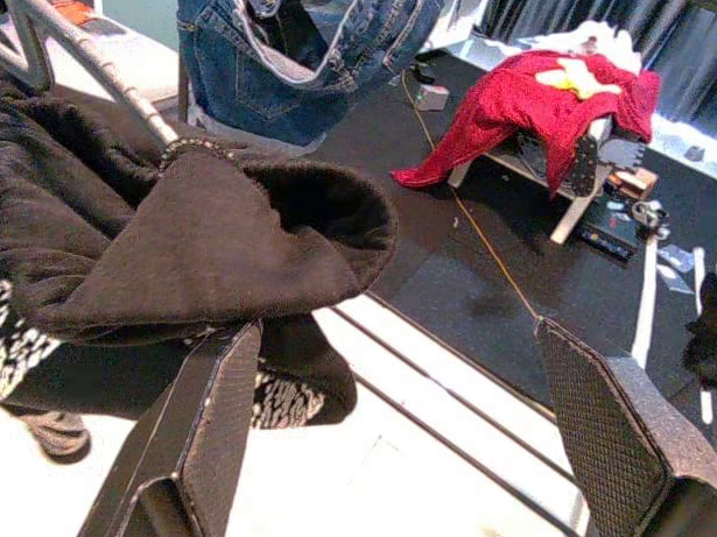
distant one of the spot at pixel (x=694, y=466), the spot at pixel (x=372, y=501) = the spot at pixel (x=372, y=501)
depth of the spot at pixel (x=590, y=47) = 68.8 inches
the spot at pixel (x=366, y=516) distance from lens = 34.7 inches
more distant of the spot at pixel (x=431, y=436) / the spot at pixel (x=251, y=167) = the spot at pixel (x=431, y=436)
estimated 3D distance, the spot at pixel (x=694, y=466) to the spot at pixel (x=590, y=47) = 80.8 inches
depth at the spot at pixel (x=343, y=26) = 21.2 inches
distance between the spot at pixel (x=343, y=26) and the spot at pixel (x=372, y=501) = 31.8 inches
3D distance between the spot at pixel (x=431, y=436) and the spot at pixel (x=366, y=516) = 9.1 inches
